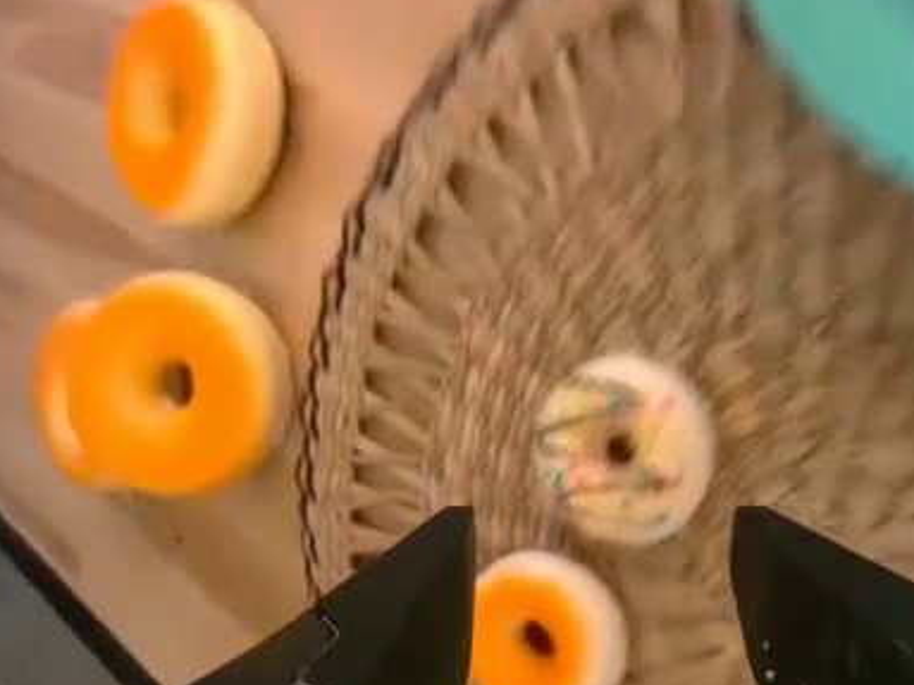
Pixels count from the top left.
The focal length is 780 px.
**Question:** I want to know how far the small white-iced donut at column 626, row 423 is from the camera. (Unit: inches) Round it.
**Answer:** Around 8 in.

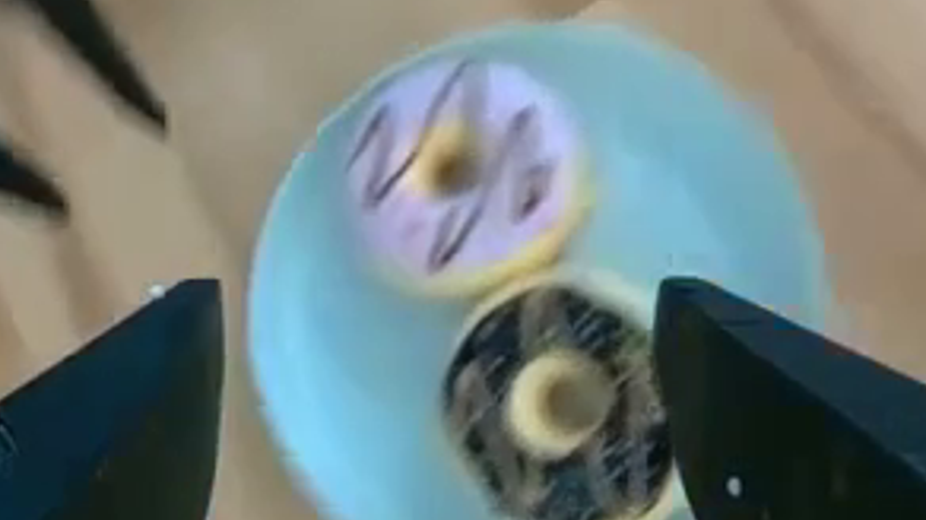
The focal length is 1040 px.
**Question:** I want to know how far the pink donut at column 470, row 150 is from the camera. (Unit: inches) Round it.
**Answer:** Around 14 in.

